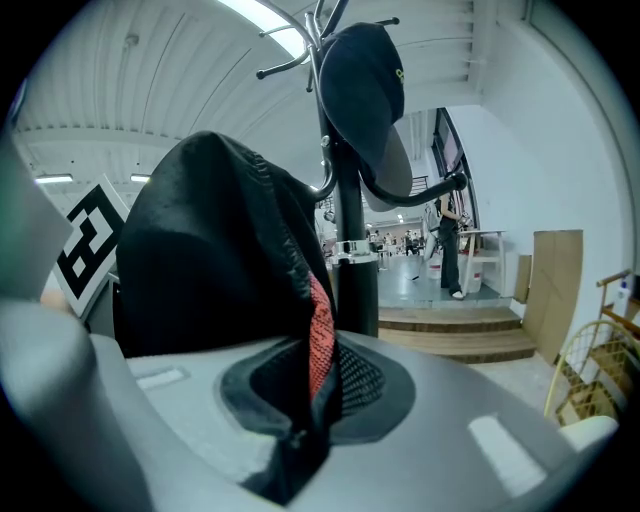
Operator: Please compare the spot at x=275, y=159 and the spot at x=244, y=177 and say which is nearer to the camera. Format: JSON
Robot: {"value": "spot at x=244, y=177"}
Operator: I'd like the distance from the camera to the spot at x=316, y=375. Measure in cm. Format: JSON
Robot: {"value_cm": 8}
Operator: Need the farther of the spot at x=208, y=243 and the spot at x=291, y=130 from the camera. Format: JSON
Robot: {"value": "spot at x=291, y=130"}
Operator: Of the spot at x=240, y=275 and the spot at x=293, y=153, which lies nearer to the camera? Format: JSON
Robot: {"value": "spot at x=240, y=275"}
Operator: How far do you reckon the spot at x=208, y=243 is from the spot at x=291, y=130? Measure in cm. Format: JSON
Robot: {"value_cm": 266}
